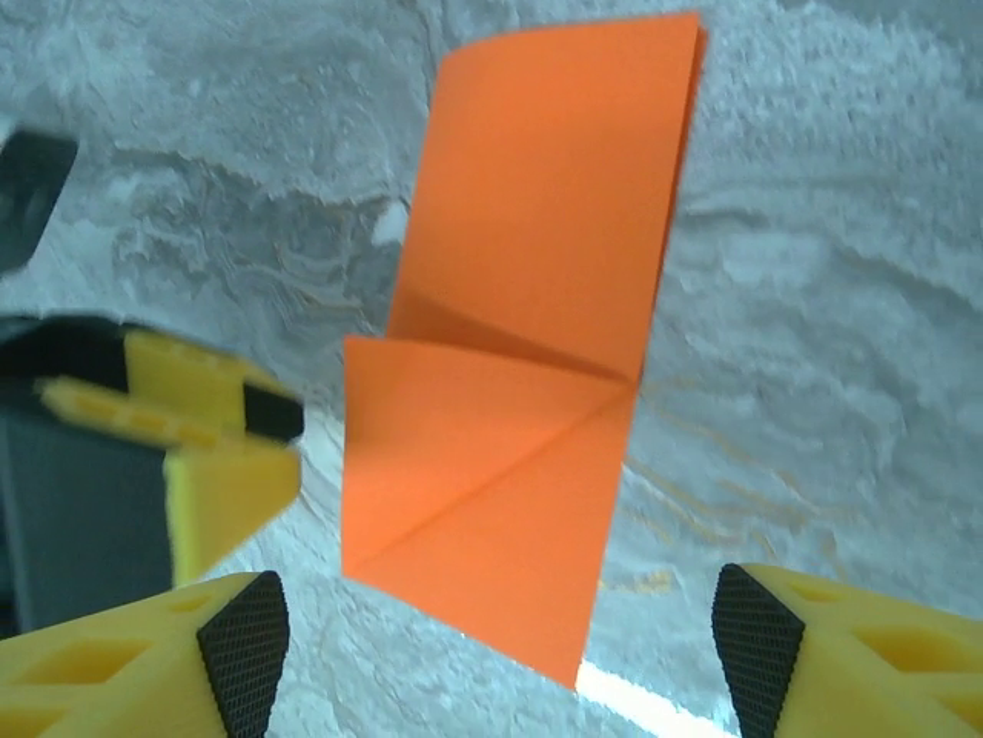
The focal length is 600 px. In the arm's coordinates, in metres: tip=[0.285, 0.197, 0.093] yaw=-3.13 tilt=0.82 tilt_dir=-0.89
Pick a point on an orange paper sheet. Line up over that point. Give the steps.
Orange paper sheet: at (493, 398)
Going straight down, the gripper lands at: (667, 542)
Gap right in the picture ≈ -0.051 m
Gap up in the picture ≈ 0.042 m
Picture right, in the arm's axes = (cos(yaw), sin(yaw)) = (cos(-3.13), sin(-3.13)) = (-1.000, -0.012)
Picture up, in the arm's axes = (-sin(yaw), cos(yaw)) = (0.012, -1.000)
Move = gap right × picture right + gap up × picture up = -0.051 × (-1.000, -0.012) + 0.042 × (0.012, -1.000) = (0.052, -0.041) m
New position = tip + move = (0.285, 0.197) + (0.052, -0.041) = (0.337, 0.156) m
Length of the move = √(0.052² + (-0.041)²) = 0.066 m
Lined up before moving (within 0.02 m)? 0.066 ≥ 0.02, so no
